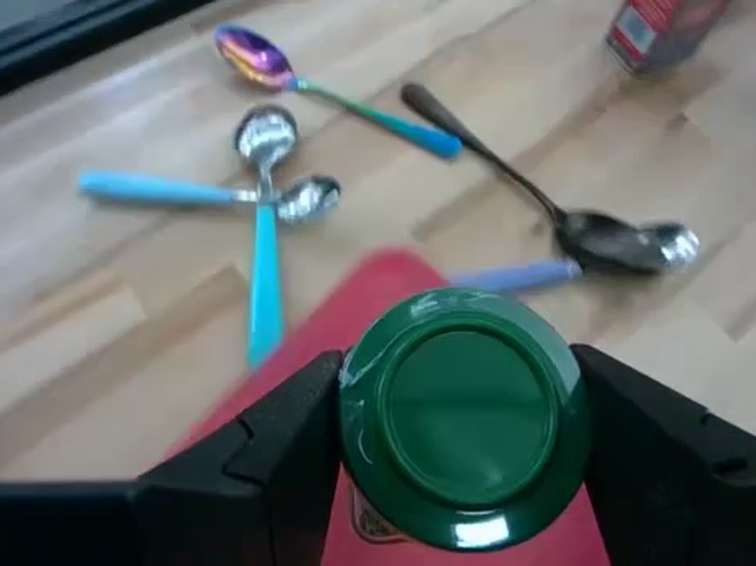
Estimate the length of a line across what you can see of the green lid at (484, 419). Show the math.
Real size ≈ 4.2 cm
Opposite edges: (340, 419), (587, 419)
Apparent size = 587 − 340 = 247 px
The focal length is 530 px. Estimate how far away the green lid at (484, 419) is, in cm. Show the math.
Distance = focal length × real size ÷ apparent size = 530 × 4.2 ÷ 247 = 9.0 cm
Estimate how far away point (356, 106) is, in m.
0.350
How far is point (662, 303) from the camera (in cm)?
31.7
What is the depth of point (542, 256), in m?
0.322
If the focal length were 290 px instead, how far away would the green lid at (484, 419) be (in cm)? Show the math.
Distance = focal length × real size ÷ apparent size = 290 × 4.2 ÷ 247 = 4.9 cm
